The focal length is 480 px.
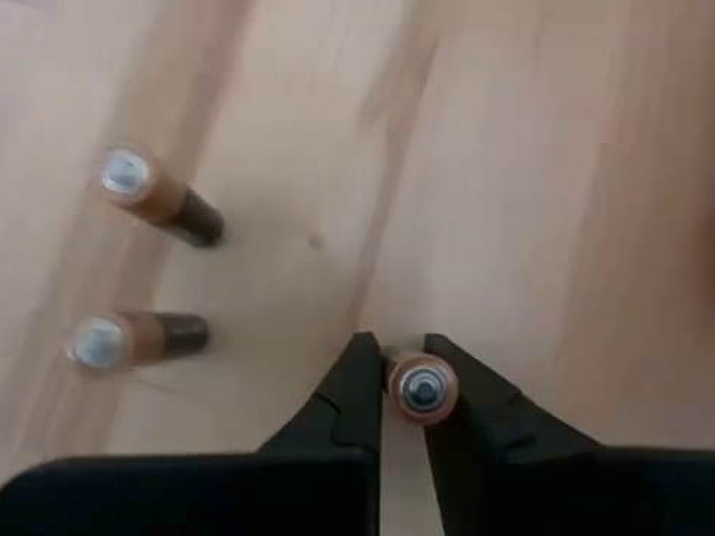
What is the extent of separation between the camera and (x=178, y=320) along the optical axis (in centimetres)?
9.4

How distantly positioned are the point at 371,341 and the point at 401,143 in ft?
0.156

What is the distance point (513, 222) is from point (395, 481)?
0.212 feet

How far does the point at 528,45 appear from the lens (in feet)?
0.392

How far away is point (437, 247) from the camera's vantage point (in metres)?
0.112

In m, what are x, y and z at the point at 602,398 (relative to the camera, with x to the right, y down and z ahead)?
(0.056, 0.030, 0.109)

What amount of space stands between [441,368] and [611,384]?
0.052m

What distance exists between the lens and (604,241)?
114 millimetres

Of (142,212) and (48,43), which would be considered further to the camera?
(48,43)

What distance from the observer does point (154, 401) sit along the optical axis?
105 mm

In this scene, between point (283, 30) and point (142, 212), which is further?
point (283, 30)

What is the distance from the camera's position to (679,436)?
10.9cm

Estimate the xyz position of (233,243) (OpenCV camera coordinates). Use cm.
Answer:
(-2.8, -0.6, 11.0)

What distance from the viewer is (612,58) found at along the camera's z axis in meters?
0.120

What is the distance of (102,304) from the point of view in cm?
10.7

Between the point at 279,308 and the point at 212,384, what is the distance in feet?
0.073
